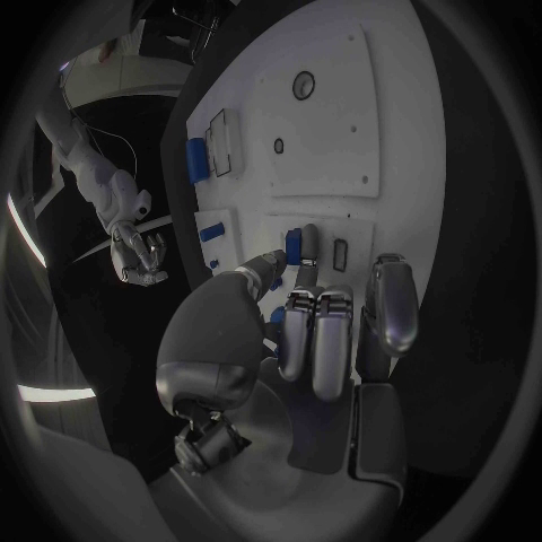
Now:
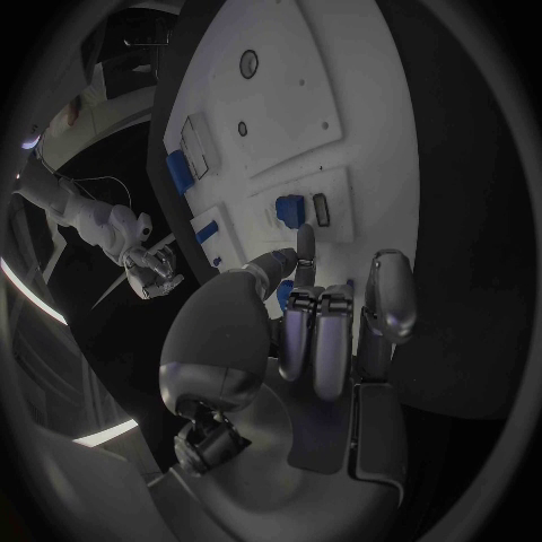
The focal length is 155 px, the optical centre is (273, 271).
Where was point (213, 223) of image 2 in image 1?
[221, 225]
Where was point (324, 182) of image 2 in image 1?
[349, 230]
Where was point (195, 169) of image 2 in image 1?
[215, 165]
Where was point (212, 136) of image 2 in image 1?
[242, 139]
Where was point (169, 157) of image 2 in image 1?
[190, 142]
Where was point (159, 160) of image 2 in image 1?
[177, 141]
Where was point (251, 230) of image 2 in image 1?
[259, 247]
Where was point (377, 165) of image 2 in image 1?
[401, 232]
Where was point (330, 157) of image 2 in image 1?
[359, 209]
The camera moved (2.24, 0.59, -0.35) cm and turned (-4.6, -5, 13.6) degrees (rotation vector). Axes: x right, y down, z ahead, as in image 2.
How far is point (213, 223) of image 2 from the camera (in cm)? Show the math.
In image 1: (221, 225)
Lens distortion: too large to triangulate
Estimated depth ≈ 23.8 cm
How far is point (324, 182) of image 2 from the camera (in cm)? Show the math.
In image 1: (349, 230)
Lens distortion: too large to triangulate
Estimated depth ≈ 10.8 cm
